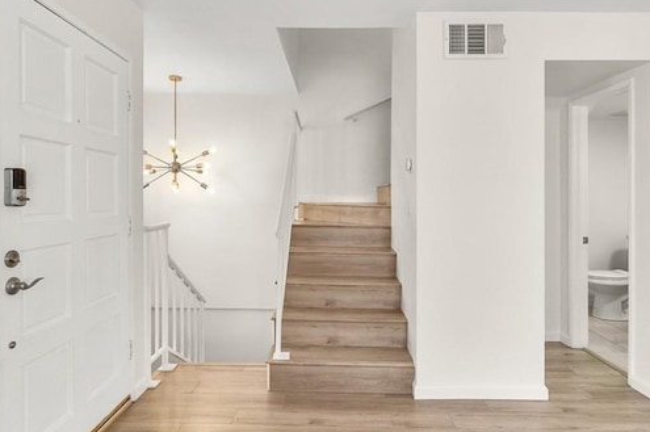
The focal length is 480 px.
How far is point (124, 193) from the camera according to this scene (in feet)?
8.93

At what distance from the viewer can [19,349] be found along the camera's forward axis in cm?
184

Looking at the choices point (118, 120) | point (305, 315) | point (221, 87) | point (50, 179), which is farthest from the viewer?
point (221, 87)

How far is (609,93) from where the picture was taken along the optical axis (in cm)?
350

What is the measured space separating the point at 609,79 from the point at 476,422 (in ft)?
8.34

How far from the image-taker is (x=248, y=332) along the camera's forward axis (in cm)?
539

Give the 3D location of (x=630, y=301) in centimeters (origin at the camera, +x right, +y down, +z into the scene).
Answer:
(206, 57, 321)

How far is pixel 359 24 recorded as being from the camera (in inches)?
127

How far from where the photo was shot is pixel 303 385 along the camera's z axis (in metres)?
3.02

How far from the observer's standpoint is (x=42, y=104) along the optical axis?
200 centimetres

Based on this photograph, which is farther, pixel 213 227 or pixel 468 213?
pixel 213 227

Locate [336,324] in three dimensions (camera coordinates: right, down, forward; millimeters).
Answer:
(83, 759, 3326)

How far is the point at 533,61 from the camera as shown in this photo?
9.82ft

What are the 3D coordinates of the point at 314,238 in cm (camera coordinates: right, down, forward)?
(-9, 20, 425)

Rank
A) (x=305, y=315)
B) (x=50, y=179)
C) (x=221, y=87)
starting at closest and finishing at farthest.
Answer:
(x=50, y=179) → (x=305, y=315) → (x=221, y=87)

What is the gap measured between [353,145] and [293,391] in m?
3.02

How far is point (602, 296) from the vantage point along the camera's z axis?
5207mm

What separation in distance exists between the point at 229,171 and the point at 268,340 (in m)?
1.95

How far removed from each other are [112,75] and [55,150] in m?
0.70

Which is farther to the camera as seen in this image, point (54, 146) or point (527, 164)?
point (527, 164)

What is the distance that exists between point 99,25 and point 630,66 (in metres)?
3.18

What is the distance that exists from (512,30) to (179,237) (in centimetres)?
395

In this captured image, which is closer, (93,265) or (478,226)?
(93,265)
